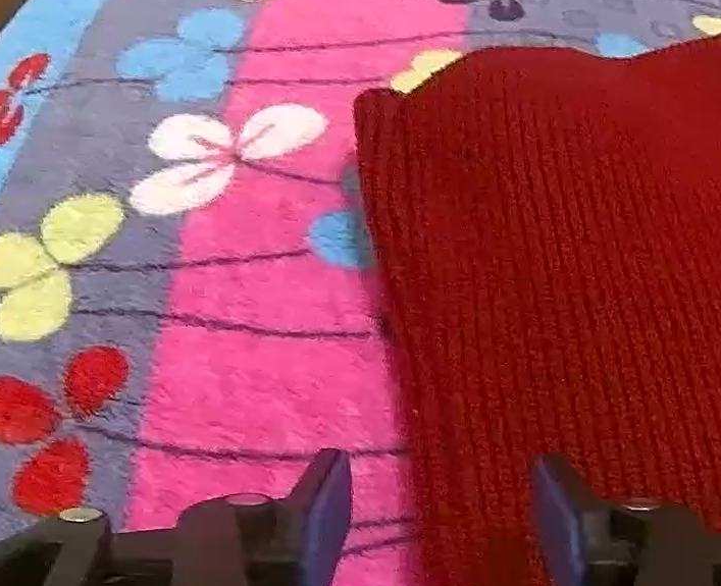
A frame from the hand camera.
point-to-point distance the surface at (514,282)–the surface at (285,285) - 3.3 inches
the surface at (455,425) camera range - 8.5 inches
shallower of the surface at (249,482) and the surface at (116,215) - the surface at (249,482)
range to the surface at (565,156) - 10.0 inches
camera range gap the surface at (285,285) over the surface at (20,556) - 7.4 inches
sensor-to-surface at (514,282) distance - 9.2 inches
distance between the surface at (249,482) and the surface at (455,425) - 2.6 inches
